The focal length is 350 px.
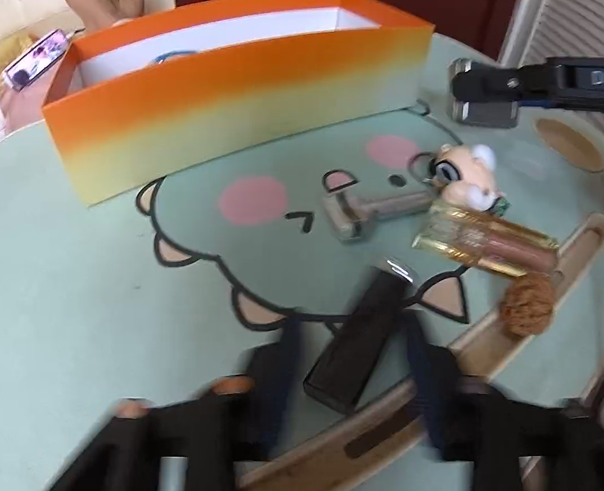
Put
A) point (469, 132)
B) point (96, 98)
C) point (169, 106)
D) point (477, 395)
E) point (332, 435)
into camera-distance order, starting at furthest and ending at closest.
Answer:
1. point (469, 132)
2. point (169, 106)
3. point (96, 98)
4. point (332, 435)
5. point (477, 395)

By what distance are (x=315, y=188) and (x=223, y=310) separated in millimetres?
80

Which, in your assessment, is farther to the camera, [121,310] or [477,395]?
[121,310]

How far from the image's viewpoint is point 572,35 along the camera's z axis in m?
0.454

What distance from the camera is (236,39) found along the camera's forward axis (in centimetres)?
25.0

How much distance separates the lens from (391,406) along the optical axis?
0.112 meters

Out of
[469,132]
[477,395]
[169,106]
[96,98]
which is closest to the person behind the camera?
[477,395]

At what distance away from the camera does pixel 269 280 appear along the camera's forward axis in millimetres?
145

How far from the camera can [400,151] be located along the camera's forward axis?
7.88 inches

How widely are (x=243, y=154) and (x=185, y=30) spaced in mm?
133

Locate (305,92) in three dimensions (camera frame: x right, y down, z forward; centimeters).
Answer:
(0.0, -8.7, 18.5)

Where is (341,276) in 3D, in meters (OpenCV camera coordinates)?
(0.016, 0.013, 0.146)

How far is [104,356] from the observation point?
0.121 meters

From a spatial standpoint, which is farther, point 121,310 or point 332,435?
point 121,310

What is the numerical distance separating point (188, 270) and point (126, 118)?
3.17 inches

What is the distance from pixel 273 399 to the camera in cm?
7.7

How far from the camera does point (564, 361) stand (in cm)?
11.4

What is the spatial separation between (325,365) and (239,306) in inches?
1.71

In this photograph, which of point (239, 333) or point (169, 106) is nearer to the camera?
point (239, 333)

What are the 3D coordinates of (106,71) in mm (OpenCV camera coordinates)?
(-159, -131, 215)

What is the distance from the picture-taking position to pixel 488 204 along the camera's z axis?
0.146 m

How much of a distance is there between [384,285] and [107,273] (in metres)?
0.126

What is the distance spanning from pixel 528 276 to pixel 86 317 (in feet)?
0.620
